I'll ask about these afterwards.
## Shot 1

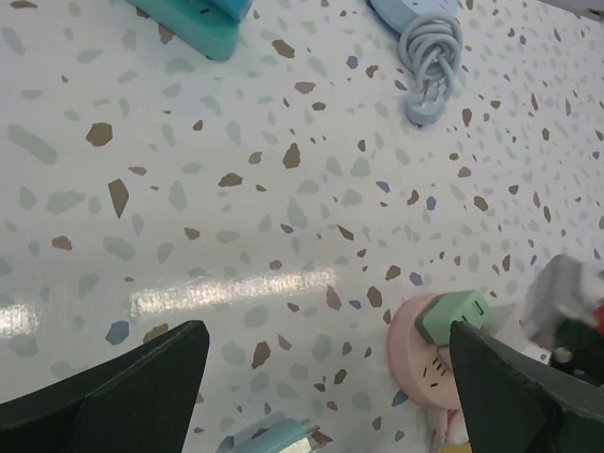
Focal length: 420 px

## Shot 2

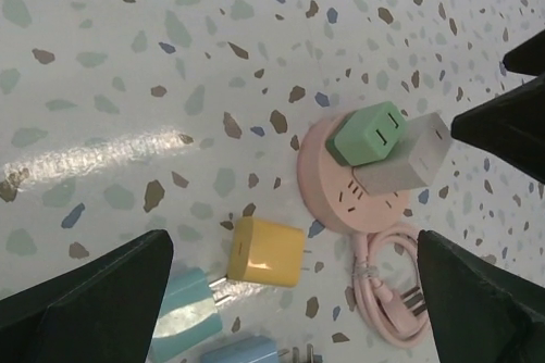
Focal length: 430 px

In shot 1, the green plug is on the right.
